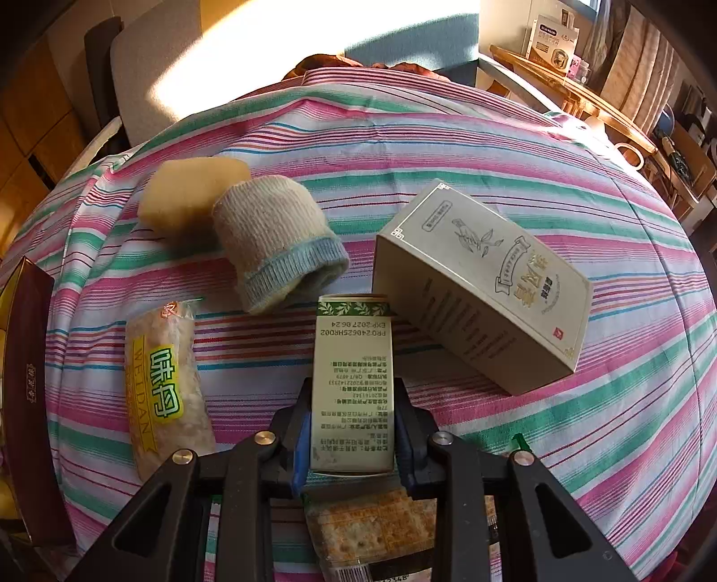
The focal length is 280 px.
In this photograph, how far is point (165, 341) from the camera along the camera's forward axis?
0.109 meters

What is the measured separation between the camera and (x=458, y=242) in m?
0.102

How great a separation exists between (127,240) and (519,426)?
11.44 inches

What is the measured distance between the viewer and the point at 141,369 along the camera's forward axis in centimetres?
10.5

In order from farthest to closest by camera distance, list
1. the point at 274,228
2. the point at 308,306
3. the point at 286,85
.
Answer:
the point at 286,85 → the point at 308,306 → the point at 274,228

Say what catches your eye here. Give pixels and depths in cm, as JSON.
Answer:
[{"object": "small green-banded box", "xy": [353, 372], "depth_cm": 10.0}, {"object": "rolled sock", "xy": [276, 246], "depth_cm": 11.6}]

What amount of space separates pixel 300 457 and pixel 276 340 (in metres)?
0.071

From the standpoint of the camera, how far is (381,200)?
0.176 metres

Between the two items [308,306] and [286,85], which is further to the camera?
[286,85]

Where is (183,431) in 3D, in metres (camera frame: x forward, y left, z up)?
(0.096, 0.074, -0.052)

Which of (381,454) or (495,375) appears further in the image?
(495,375)

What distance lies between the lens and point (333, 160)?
0.197 metres

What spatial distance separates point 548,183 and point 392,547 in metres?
0.299

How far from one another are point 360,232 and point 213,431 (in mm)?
140

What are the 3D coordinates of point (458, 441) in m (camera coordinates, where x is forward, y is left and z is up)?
(0.076, -0.034, -0.041)

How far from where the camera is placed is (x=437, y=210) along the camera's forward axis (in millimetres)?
109

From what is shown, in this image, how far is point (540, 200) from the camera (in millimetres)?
182

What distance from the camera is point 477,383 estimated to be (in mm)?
127
